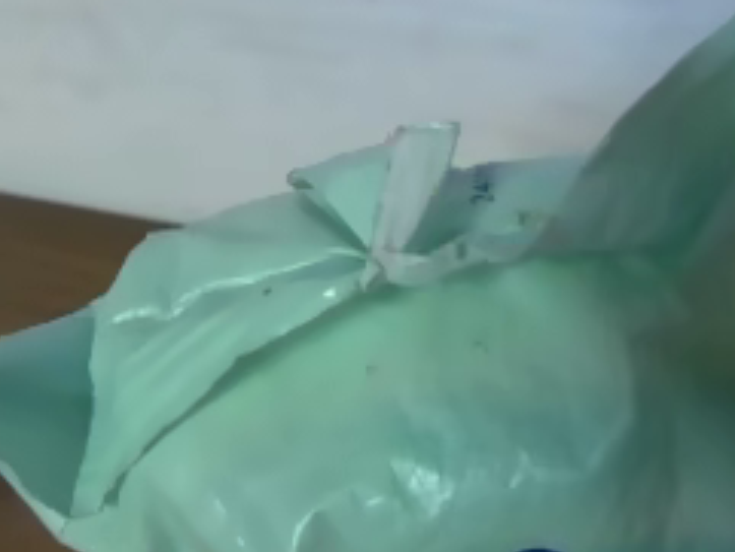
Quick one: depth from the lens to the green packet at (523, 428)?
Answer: approx. 6.4 cm
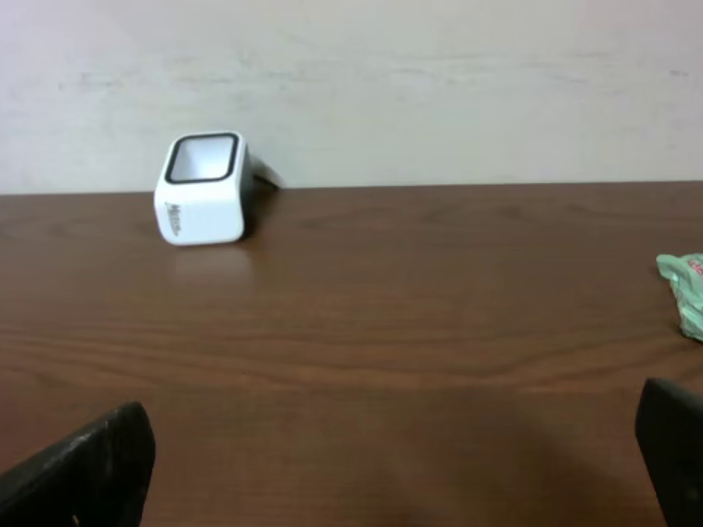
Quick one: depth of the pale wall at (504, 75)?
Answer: approx. 50.7 cm
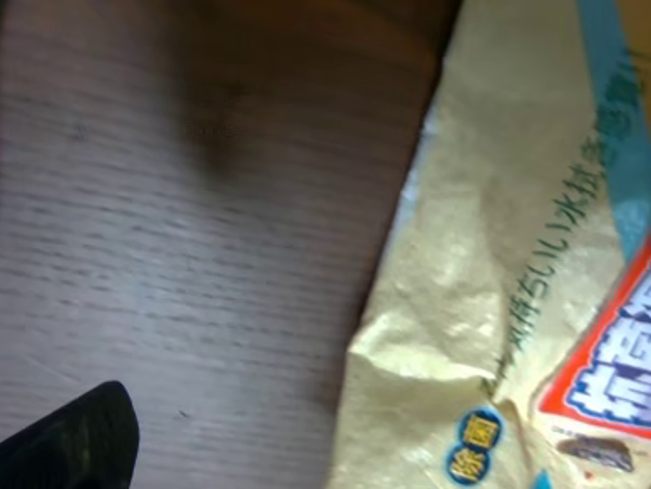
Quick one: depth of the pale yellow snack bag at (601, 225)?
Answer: approx. 10.6 cm
